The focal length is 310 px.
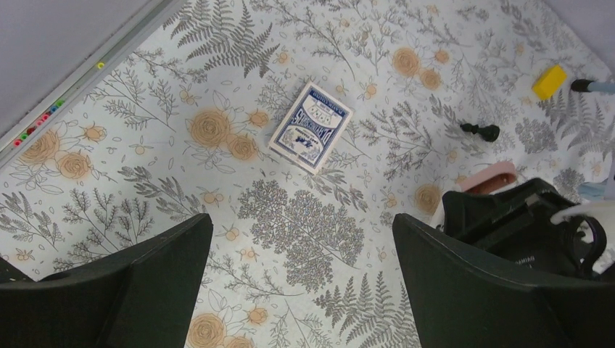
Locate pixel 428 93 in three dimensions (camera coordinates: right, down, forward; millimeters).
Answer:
(158, -111, 413)

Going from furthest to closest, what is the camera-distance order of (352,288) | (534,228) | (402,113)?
1. (402,113)
2. (352,288)
3. (534,228)

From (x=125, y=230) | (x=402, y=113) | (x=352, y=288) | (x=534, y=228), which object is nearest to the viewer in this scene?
(x=534, y=228)

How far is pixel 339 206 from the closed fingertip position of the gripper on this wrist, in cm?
22.7

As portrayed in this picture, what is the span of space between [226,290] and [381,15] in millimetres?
392

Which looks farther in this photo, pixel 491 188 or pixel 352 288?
pixel 352 288

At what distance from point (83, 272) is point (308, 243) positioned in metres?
0.294

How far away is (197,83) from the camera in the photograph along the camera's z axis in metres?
0.353

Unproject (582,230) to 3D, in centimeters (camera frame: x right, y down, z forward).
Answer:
(21.6, 4.2, 24.3)

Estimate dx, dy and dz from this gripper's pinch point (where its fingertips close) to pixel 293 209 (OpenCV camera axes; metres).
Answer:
(-0.016, 0.018, 0.211)

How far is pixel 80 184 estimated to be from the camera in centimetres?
31.8

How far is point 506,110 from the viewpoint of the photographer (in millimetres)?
436

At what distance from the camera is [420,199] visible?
0.395m

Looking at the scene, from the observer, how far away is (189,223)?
0.126 meters

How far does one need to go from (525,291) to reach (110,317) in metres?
0.090

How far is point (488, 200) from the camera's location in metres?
0.289

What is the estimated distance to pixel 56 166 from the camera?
315 millimetres

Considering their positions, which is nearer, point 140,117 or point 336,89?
point 140,117

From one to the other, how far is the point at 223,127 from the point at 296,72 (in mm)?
110

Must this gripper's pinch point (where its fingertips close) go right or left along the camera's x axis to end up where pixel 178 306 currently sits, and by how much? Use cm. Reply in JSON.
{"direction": "left", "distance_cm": 4.4}

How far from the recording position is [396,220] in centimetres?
14.9

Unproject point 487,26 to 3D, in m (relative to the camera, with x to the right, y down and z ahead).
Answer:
(0.257, -0.218, 0.445)

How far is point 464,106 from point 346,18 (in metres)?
0.198

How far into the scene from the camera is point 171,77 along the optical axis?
0.347 metres

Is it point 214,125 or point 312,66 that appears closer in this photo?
point 214,125

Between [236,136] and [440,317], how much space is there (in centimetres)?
30.0

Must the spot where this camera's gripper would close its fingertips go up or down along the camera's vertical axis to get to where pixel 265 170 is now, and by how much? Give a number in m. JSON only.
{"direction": "up", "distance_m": 0.026}
